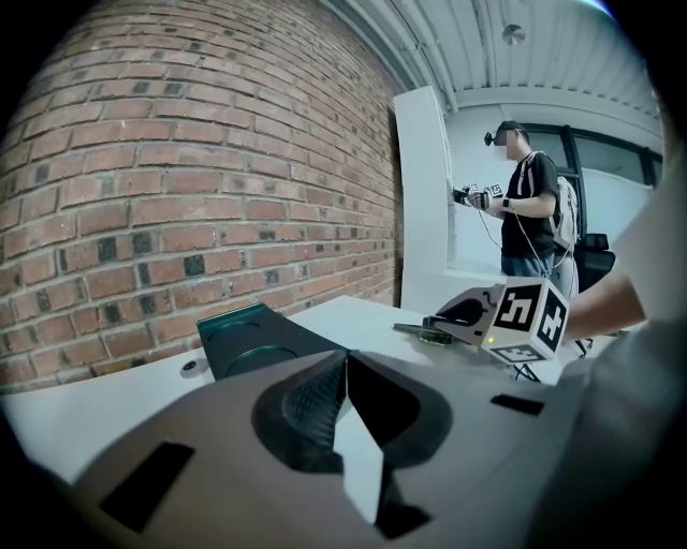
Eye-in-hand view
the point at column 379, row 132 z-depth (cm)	74.2
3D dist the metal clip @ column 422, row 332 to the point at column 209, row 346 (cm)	35.6
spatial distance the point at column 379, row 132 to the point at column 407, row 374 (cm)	110.7
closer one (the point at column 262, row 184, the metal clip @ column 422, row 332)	metal clip @ column 422, row 332
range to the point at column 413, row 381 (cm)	6.2
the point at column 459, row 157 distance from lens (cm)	139.1
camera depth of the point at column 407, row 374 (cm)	6.8
